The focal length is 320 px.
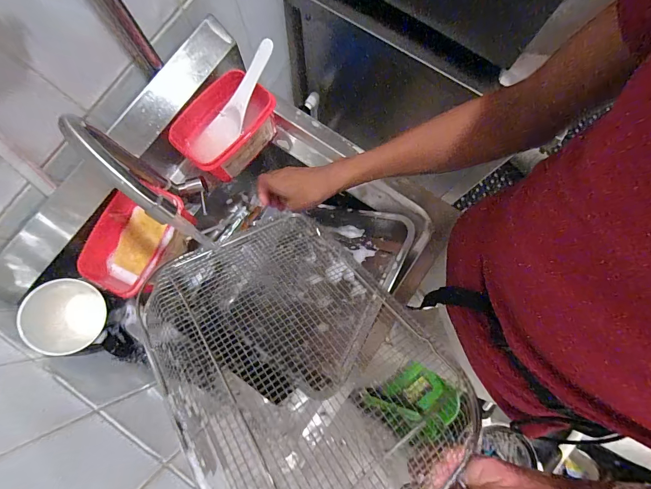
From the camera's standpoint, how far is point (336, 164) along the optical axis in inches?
16.66

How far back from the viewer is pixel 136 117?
464 millimetres

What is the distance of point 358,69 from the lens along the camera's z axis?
0.826 meters

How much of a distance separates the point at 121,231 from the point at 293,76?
58.4 cm

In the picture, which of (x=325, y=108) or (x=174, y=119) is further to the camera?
(x=325, y=108)

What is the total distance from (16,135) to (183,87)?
21.7 cm

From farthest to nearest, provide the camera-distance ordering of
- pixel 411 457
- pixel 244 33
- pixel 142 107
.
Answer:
pixel 244 33 > pixel 142 107 > pixel 411 457

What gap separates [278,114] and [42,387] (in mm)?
501

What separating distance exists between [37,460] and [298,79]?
856mm

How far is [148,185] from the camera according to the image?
0.463m

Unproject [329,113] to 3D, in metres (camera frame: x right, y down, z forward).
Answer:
(0.011, -0.377, 0.921)

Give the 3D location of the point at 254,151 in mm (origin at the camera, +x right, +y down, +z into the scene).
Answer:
(-119, -156, 536)

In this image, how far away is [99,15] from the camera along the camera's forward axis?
1.246ft

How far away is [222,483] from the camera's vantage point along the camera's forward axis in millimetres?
247

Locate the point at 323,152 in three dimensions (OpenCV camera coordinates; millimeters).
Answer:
(-3, -164, 567)

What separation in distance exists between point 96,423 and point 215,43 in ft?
1.769

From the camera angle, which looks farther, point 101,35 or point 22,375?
point 101,35

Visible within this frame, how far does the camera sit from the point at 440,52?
572 millimetres

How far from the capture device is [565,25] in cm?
49.2

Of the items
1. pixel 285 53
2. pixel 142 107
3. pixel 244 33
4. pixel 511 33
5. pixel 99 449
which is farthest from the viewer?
pixel 285 53

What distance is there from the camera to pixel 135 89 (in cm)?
47.2

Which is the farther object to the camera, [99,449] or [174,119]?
[174,119]

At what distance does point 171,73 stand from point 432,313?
0.537 m
